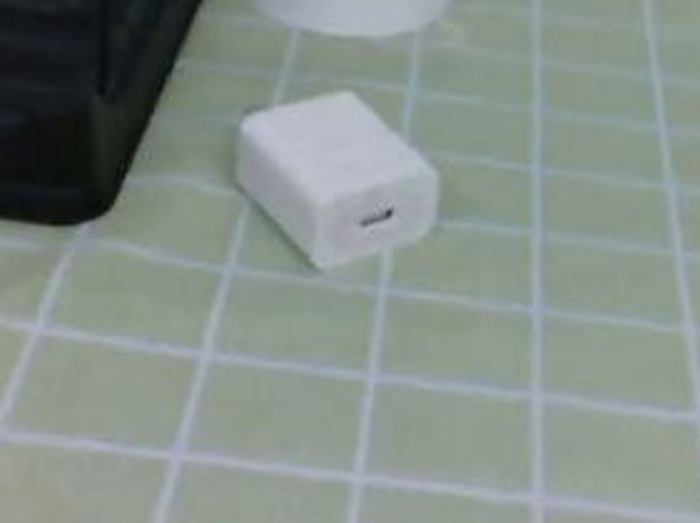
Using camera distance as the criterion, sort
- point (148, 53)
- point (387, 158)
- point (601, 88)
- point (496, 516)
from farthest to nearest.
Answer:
point (601, 88) → point (148, 53) → point (387, 158) → point (496, 516)

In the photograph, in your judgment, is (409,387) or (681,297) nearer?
(409,387)

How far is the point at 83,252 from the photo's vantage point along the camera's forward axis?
477 millimetres

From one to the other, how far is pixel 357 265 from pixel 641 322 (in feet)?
0.303

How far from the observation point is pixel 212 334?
453 millimetres

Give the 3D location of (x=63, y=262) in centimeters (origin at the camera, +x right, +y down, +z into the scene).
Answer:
(-8.8, 0.0, 47.1)

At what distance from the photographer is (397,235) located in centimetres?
49.3

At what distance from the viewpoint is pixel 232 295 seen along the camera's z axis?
468 millimetres

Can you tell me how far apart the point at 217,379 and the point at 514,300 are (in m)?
0.102

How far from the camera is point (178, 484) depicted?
40.5cm

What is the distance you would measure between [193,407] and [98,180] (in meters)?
0.094

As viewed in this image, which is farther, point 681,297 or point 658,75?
point 658,75

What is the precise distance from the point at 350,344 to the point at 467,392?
3.8 centimetres

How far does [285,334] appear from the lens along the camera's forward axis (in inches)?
17.95

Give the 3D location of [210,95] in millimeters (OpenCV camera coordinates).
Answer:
(-51, -61, 556)

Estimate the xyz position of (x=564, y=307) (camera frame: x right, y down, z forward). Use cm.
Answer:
(6.8, 1.5, 48.0)

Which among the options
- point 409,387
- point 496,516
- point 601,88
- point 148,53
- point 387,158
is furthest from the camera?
point 601,88

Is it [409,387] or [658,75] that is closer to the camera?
[409,387]

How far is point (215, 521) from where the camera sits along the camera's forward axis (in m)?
0.396

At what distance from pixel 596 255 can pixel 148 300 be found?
5.92 inches

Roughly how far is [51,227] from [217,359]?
0.080 metres

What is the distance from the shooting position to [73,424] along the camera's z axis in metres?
0.418

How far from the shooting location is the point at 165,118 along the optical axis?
21.29 inches
